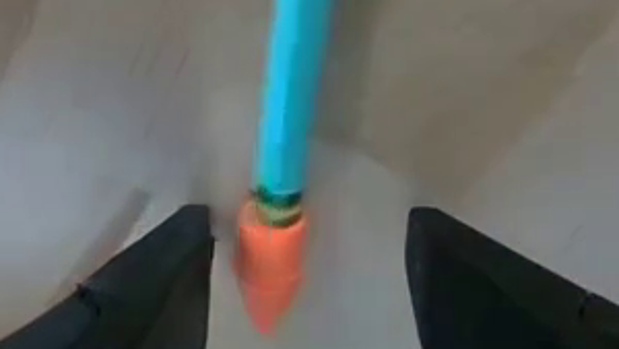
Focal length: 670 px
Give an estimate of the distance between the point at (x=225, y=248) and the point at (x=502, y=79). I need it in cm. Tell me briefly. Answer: The straight-line distance between the point at (x=225, y=248) and the point at (x=502, y=79) is 5.7 cm.
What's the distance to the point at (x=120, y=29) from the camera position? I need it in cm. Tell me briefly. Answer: Measured from the camera, the point at (x=120, y=29) is 9.6 cm away.
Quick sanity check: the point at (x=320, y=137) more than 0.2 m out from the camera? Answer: No
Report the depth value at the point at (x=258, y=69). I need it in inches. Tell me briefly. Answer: Measured from the camera, the point at (x=258, y=69) is 4.0 in away.
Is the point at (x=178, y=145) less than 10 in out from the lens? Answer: Yes
